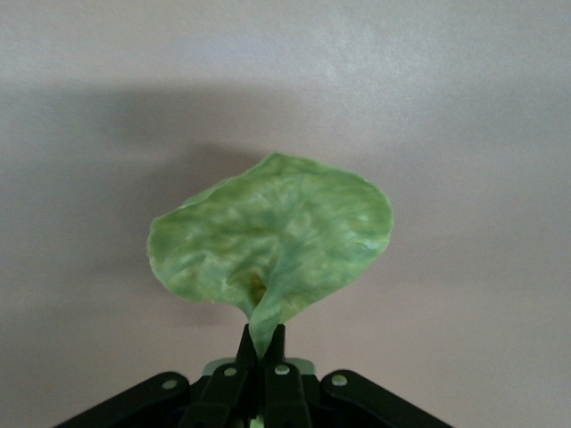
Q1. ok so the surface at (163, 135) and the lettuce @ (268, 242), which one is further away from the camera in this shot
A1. surface at (163, 135)

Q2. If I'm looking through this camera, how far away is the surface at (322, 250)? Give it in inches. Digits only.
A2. 5.8

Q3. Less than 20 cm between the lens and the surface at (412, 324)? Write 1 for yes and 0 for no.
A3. 0

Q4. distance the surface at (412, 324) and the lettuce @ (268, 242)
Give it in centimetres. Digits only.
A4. 15.7

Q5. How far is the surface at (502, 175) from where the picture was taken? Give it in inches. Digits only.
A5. 8.5

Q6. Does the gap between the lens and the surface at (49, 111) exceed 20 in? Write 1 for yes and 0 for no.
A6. 0

